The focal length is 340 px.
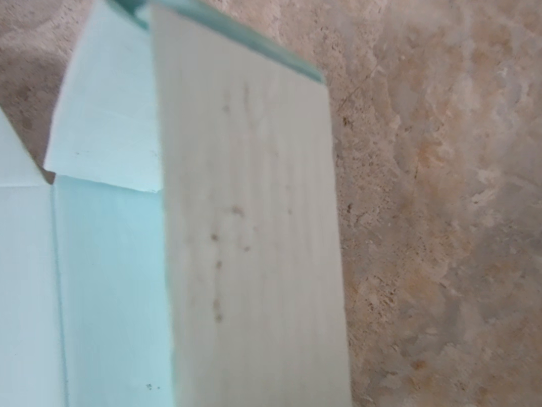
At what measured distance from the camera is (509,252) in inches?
4.84

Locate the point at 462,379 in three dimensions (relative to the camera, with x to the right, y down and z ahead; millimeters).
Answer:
(76, 66, 120)

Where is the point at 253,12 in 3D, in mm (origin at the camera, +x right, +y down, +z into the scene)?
(-6, -75, 159)

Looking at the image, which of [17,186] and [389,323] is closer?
[389,323]

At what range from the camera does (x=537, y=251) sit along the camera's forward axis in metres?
0.12

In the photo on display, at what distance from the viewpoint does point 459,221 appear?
0.423 feet

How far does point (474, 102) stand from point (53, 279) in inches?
6.98

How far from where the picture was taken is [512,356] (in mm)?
117

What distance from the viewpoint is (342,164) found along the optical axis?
0.468 feet

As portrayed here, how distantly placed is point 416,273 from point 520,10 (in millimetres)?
105

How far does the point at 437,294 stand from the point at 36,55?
205mm

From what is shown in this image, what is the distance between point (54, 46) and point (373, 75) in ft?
0.48

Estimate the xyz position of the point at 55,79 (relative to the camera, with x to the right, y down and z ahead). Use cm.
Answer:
(-9.6, -5.1, 17.6)

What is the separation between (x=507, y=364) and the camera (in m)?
0.12

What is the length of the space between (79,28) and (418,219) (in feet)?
0.56

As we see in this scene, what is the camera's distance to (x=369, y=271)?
134 millimetres

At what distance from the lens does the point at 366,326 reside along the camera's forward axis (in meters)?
0.13

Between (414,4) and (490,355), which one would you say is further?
(414,4)

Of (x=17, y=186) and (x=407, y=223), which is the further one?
(x=17, y=186)

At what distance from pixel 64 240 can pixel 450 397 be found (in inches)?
6.44

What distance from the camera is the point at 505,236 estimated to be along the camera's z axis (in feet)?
0.41
